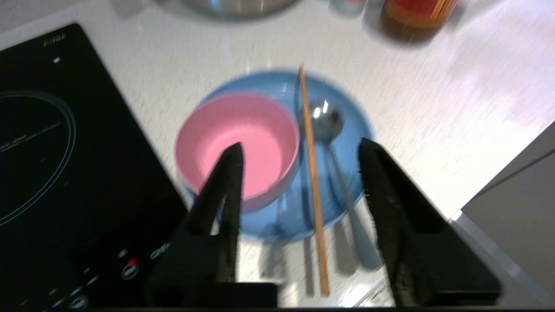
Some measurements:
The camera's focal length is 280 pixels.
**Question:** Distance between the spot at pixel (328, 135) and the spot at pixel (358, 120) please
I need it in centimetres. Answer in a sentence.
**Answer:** From the spot at pixel (328, 135) to the spot at pixel (358, 120) it is 3.6 centimetres.

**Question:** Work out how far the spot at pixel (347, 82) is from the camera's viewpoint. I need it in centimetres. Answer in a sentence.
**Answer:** Looking through the camera, the spot at pixel (347, 82) is about 36.4 centimetres away.

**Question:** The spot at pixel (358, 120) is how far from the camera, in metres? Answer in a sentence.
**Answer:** The estimated depth of the spot at pixel (358, 120) from the camera is 0.305 metres.

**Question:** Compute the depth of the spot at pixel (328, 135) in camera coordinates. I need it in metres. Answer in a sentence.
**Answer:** The range from the camera to the spot at pixel (328, 135) is 0.311 metres.

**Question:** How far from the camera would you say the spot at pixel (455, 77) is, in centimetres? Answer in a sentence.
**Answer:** In camera coordinates, the spot at pixel (455, 77) has a depth of 36.3 centimetres.

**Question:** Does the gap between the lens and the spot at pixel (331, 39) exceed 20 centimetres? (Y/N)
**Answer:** Y

